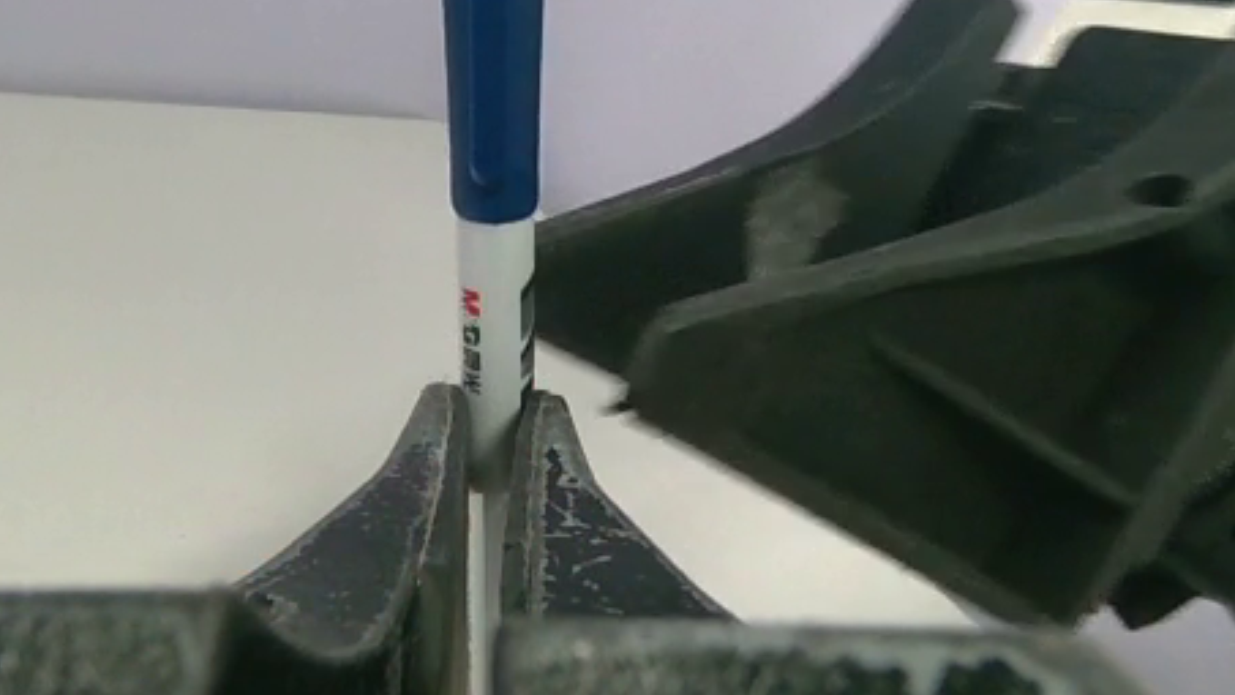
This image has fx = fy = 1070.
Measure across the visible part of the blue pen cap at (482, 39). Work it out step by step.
Physical size ~ 1.1 cm
Edge pixels: (445, 39), (541, 39)
Apparent size = 541 - 445 = 96 px
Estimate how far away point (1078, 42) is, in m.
0.198
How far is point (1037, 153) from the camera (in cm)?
18.8
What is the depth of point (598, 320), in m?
0.158
